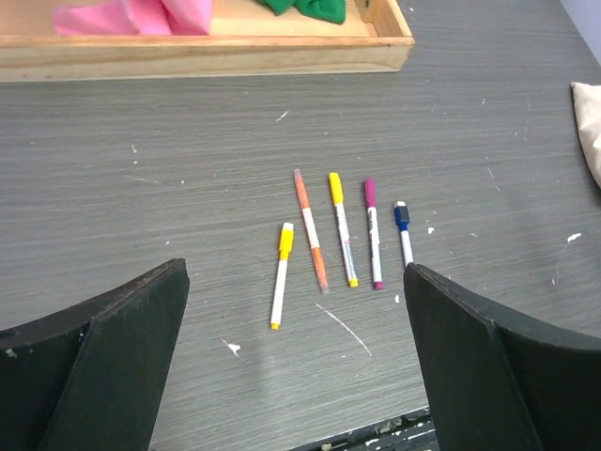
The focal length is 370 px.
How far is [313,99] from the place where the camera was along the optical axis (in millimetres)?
502

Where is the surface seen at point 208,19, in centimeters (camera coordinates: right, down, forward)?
(-12.0, -27.0, 47.5)

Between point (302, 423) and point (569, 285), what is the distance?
401 millimetres

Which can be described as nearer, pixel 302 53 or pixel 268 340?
pixel 268 340

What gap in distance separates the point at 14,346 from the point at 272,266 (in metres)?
0.338

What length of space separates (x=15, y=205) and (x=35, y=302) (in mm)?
101

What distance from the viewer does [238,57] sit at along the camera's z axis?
1.512ft

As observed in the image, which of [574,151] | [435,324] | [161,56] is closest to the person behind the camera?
[435,324]

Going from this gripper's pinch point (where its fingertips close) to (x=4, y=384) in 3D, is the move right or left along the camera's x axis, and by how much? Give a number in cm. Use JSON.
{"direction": "left", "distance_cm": 4.4}

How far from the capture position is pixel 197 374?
0.341 meters

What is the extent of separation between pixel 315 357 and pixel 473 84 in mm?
510

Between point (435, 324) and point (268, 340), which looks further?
point (268, 340)

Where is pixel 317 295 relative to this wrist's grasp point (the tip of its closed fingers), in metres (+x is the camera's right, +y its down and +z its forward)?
(0.021, 0.057, 0.248)

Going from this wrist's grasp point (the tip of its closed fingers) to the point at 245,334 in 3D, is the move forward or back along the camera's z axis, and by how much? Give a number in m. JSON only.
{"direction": "forward", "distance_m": 0.215}

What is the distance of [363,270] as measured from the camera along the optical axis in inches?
16.65

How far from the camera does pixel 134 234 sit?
374 millimetres

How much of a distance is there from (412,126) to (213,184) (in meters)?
0.299

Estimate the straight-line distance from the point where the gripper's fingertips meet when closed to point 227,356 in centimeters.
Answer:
24.0

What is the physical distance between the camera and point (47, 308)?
330 millimetres

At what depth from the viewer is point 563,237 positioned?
52.0cm

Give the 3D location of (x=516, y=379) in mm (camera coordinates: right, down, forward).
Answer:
(43, 31, 73)

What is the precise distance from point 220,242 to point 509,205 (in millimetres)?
404

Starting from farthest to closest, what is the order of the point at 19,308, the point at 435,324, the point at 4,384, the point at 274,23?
the point at 274,23 > the point at 19,308 > the point at 435,324 > the point at 4,384

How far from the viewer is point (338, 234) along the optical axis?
0.432 meters

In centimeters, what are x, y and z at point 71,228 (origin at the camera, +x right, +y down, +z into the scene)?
(-22.7, 0.2, 36.1)

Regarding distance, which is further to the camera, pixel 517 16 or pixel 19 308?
pixel 517 16

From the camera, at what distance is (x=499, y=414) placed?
0.080 m
